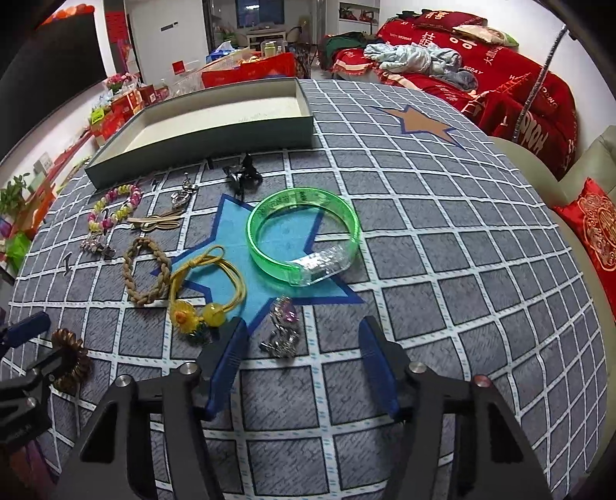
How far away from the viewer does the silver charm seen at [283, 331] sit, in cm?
12 cm

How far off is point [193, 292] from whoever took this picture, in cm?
14 cm

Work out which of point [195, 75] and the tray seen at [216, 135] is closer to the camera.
The tray seen at [216, 135]

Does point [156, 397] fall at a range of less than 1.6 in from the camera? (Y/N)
N

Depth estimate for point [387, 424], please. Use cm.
9 cm

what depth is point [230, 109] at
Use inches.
12 in

